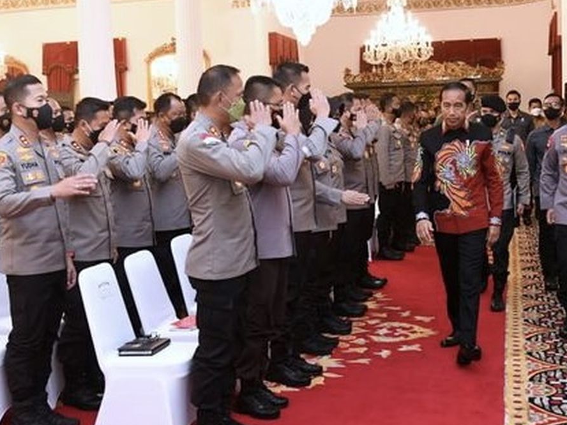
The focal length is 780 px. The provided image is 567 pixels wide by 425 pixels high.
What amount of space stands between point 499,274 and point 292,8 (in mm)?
4348

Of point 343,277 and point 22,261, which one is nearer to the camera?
point 22,261

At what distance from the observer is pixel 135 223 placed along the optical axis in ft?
15.4

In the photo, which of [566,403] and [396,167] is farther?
[396,167]

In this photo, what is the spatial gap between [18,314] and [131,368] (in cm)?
61

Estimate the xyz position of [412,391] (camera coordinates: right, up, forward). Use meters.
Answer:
(0.66, -0.91, 3.98)

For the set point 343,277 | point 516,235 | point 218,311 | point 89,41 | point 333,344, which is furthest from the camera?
point 516,235

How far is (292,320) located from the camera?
4453 millimetres

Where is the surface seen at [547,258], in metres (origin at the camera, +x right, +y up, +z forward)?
(2.07, -0.36, 6.10)

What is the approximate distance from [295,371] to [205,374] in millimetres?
1113

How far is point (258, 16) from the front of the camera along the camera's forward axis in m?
13.9

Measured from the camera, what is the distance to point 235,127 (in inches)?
141

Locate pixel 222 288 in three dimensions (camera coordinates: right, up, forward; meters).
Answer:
(-0.25, -0.31, 3.22)

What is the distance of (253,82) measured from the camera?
3623mm

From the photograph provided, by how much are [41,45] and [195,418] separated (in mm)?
13204

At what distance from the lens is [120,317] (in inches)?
139

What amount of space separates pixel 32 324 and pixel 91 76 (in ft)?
15.3

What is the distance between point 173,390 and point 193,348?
243 millimetres

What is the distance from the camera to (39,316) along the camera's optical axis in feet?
11.3

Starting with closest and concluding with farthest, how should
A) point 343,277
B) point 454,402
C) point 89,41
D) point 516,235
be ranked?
1. point 454,402
2. point 343,277
3. point 89,41
4. point 516,235

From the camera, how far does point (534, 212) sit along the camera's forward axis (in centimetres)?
995

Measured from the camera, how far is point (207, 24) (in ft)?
47.0
